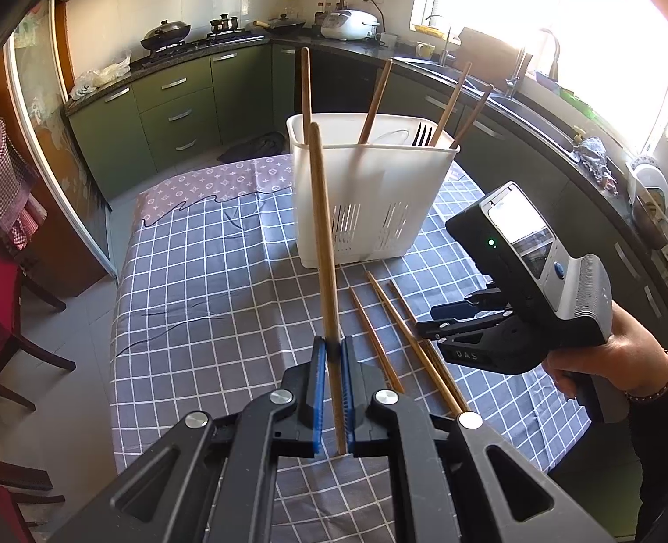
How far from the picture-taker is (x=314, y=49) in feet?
3.245

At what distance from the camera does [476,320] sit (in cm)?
18.1

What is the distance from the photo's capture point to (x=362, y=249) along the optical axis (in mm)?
292

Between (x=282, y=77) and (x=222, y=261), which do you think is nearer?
(x=222, y=261)

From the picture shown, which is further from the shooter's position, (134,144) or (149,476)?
(134,144)

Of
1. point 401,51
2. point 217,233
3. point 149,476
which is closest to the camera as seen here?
point 149,476

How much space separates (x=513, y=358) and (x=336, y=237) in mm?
193

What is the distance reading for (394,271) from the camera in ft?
1.029

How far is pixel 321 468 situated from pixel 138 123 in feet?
5.643

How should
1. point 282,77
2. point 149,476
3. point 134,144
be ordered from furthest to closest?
point 282,77, point 134,144, point 149,476

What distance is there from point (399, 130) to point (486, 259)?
0.546 feet

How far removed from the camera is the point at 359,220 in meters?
0.251

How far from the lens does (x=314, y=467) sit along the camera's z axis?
18.8 cm

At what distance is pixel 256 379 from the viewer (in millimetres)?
230

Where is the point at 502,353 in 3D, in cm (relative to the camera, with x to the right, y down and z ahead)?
(10.0, 4.8, 13.2)

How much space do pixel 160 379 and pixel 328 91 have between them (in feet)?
4.485

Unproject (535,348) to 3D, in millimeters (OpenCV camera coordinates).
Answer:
(116, 43, 119)

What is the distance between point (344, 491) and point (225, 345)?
0.589 ft

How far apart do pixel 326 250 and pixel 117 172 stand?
177.9 cm

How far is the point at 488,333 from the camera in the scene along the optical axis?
5.87 inches

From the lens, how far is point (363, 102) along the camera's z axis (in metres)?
1.009

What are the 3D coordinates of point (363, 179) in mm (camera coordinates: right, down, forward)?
(24, -74, 208)
